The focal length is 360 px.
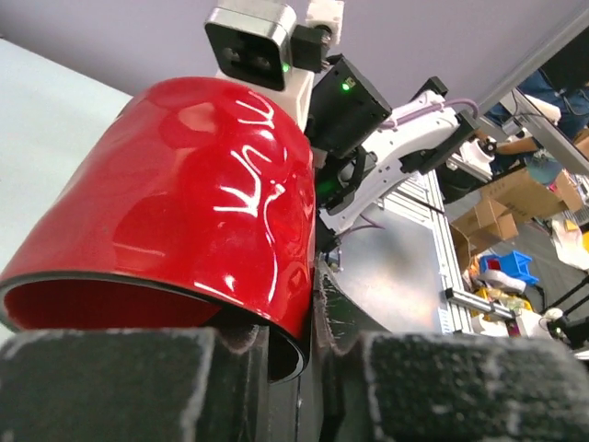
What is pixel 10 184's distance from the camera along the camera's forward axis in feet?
1.919

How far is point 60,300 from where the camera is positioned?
0.118m

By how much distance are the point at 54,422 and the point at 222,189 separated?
7.1cm

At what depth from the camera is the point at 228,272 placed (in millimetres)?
85

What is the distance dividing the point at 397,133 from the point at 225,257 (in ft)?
1.169

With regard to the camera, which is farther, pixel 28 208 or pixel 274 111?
pixel 28 208

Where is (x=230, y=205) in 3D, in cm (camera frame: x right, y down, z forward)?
(-1.8, -0.5, 9.5)

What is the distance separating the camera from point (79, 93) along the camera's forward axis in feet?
2.438

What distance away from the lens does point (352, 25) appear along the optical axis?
29.79 inches

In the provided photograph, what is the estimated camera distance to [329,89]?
260mm

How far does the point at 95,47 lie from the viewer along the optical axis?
770 mm

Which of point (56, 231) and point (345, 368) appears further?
point (56, 231)

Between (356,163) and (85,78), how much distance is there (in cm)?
71.9

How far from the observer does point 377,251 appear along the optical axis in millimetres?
941

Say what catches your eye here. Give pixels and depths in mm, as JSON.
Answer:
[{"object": "mug", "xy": [202, 212], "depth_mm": 89}]

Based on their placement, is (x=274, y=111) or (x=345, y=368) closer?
(x=345, y=368)

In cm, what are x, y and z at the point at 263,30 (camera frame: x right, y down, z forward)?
(-1.7, -9.5, 17.6)

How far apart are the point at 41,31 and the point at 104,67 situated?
0.126m
